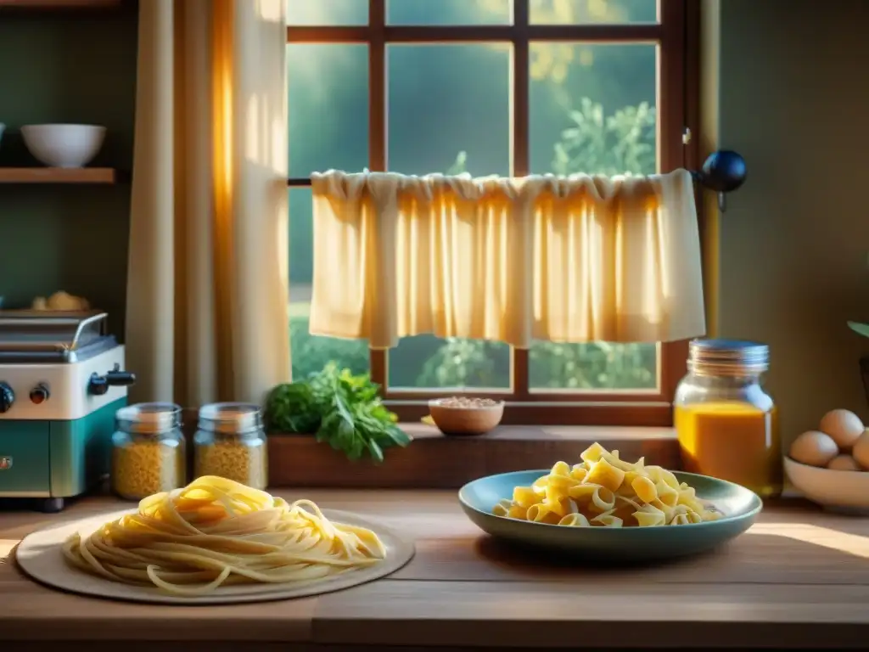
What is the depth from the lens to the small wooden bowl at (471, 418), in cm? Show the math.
Edges: (429, 413), (503, 413)
Real size parallel to the image plane ≈ 15.9 cm
Apparent size = 503 - 429 = 74 px
Focal length ≈ 1140 px
Depth = focal length · real size / apparent size = 1140 · 15.9 / 74 = 244.9 cm
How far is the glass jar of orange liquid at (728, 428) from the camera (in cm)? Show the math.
Edges: (745, 340), (760, 496)
Real size parallel to the image plane ≈ 31.8 cm
Apparent size = √((760 - 745)² + (496 - 340)²) = 157 px
Depth = focal length · real size / apparent size = 1140 · 31.8 / 157 = 230.9 cm
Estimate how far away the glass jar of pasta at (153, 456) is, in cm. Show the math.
Edges: (141, 402), (141, 499)
Real size parallel to the image plane ≈ 19.5 cm
Apparent size = 499 - 402 = 97 px
Depth = focal length · real size / apparent size = 1140 · 19.5 / 97 = 229.2 cm
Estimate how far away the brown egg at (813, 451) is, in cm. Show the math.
Edges: (789, 450), (838, 450)
Real size parallel to the image plane ≈ 9.6 cm
Apparent size = 838 - 789 = 49 px
Depth = focal length · real size / apparent size = 1140 · 9.6 / 49 = 223.3 cm
